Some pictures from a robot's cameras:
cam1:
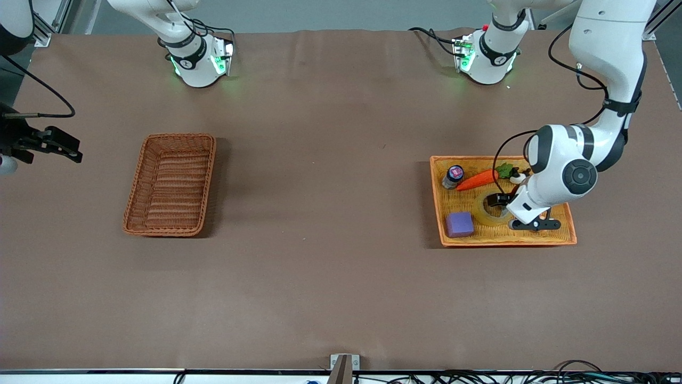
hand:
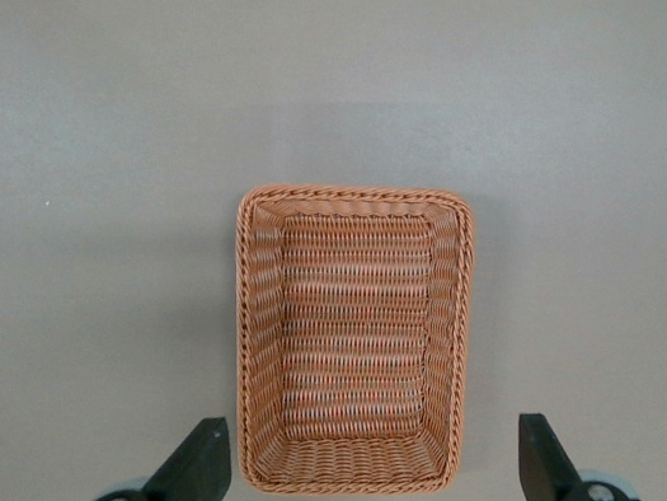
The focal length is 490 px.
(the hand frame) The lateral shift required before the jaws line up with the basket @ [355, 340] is 47 millimeters to the left.
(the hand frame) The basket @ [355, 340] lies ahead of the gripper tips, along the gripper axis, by 409 millimeters.
